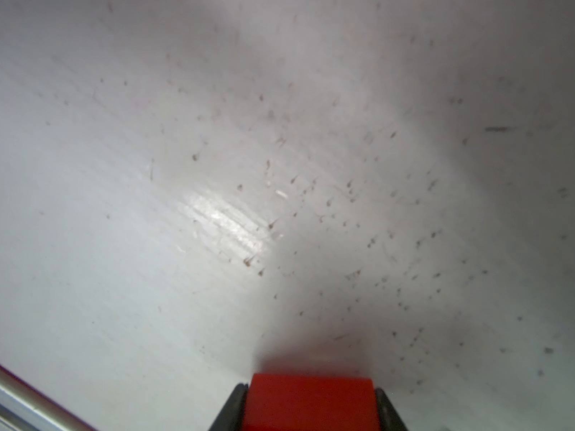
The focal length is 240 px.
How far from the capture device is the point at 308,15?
0.066 meters

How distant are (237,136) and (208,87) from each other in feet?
0.050

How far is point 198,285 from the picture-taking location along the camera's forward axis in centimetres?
9.9

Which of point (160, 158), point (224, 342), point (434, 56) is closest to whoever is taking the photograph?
point (434, 56)

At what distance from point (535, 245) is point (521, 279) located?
0.012m

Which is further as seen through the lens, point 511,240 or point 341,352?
point 341,352

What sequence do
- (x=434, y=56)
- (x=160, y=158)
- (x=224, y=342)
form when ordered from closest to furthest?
(x=434, y=56)
(x=160, y=158)
(x=224, y=342)

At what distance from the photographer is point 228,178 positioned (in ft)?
0.276

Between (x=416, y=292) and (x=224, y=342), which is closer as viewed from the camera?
(x=416, y=292)

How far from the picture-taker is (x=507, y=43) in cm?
6.1

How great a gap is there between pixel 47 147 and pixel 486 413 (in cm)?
19.8

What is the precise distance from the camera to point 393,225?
0.267 feet

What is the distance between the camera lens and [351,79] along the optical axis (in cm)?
6.9

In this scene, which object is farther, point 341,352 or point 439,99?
point 341,352

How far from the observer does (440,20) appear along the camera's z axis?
6.2 centimetres

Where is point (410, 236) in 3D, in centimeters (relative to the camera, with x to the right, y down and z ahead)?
(4.4, 0.7, 8.2)

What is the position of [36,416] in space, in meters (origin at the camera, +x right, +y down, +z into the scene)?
(-0.122, 0.092, 0.132)

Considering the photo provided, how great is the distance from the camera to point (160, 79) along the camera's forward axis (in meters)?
0.078

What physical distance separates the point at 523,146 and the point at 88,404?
0.702 feet

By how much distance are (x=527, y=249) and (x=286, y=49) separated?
0.101 meters

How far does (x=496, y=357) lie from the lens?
0.297 ft

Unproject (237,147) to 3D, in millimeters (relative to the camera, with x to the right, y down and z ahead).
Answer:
(-16, -21, 80)

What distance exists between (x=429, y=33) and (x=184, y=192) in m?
0.088
